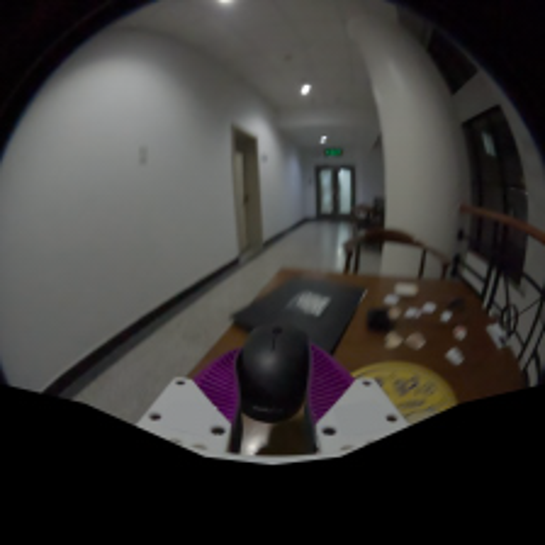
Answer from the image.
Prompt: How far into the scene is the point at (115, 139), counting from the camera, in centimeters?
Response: 131.3 centimeters

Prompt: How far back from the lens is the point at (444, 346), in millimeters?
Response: 330 millimeters

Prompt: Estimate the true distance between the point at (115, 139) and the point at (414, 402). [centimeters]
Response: 258.2 centimeters

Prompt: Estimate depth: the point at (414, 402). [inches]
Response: 9.0 inches

